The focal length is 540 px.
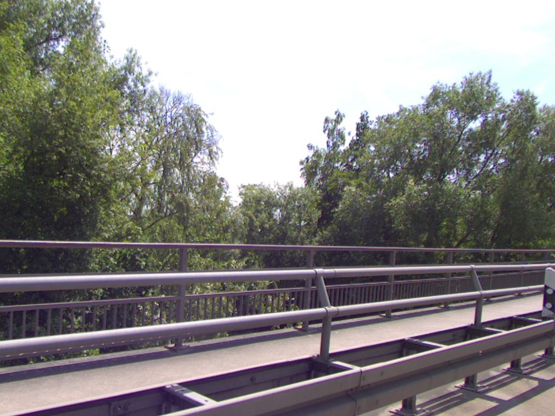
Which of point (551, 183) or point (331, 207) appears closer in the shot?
point (551, 183)

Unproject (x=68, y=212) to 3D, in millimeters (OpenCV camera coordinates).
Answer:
(-4151, 64, 10350)

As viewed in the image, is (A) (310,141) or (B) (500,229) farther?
(A) (310,141)

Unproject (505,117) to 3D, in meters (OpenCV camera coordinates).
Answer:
(13.64, -5.25, 36.85)

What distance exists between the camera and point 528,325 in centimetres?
657

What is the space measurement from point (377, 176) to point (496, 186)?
770cm

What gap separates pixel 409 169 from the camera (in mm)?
47044

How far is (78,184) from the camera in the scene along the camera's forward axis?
32.1ft

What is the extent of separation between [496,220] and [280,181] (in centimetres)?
1466

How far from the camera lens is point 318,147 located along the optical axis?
50.4 meters

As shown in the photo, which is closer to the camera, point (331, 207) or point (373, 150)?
point (373, 150)

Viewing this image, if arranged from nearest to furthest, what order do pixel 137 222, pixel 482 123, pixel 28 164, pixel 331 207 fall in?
pixel 28 164 < pixel 137 222 < pixel 482 123 < pixel 331 207

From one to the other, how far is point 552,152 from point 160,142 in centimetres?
3026

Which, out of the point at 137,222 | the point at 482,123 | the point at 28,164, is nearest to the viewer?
the point at 28,164

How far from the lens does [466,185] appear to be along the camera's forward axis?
1623 inches

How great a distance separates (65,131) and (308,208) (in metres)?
33.4

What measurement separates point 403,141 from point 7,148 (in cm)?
3263

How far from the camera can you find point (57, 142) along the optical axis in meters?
8.88

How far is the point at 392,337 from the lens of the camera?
26.1ft

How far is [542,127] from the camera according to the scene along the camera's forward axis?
36547mm

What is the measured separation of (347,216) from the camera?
4018 cm

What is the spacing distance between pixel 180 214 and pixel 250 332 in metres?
7.48

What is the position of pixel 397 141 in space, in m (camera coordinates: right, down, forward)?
(7.91, -4.27, 39.36)
